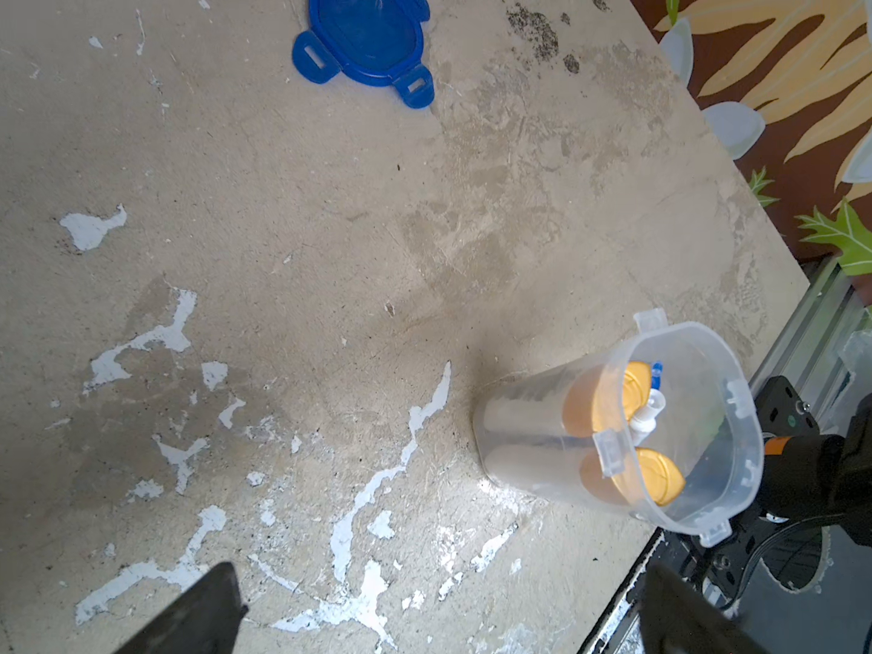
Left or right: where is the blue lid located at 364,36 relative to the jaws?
left
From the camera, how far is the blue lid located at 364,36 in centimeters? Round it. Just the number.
30
